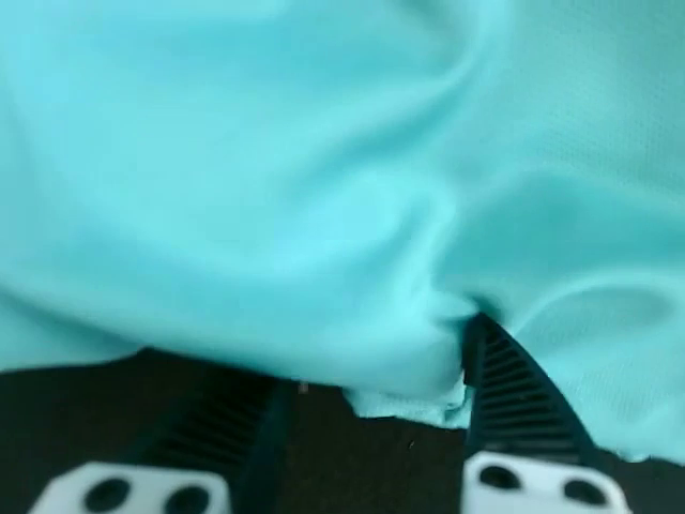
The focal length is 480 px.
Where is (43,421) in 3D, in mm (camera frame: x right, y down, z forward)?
(-104, 61, 172)

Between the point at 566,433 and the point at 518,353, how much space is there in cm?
2.4

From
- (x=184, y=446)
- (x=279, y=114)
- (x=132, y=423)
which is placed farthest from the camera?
(x=132, y=423)

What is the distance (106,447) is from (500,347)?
0.473 feet

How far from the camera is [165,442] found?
85 millimetres

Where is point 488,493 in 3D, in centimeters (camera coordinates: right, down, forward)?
(2.3, 3.7, 7.3)

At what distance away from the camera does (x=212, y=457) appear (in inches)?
3.35

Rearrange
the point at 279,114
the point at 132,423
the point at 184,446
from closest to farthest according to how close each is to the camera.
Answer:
the point at 184,446 → the point at 279,114 → the point at 132,423

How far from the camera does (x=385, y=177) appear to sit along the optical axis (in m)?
0.128

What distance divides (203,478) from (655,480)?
0.167 meters

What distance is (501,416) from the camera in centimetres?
9.2

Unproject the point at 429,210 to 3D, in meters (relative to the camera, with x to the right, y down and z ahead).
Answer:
(0.025, -0.011, 0.131)

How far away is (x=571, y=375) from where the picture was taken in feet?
0.487

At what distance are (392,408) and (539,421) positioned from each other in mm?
63

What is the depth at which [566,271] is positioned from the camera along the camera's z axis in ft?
0.443

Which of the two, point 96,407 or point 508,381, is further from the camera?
point 96,407

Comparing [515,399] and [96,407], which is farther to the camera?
[96,407]

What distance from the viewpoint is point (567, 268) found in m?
0.135

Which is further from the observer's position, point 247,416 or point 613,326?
point 613,326

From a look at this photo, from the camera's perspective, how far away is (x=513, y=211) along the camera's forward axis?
0.434 feet

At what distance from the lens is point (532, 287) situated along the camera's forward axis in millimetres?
136

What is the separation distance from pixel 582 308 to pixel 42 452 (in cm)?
19.1

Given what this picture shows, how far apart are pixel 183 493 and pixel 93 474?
14 millimetres
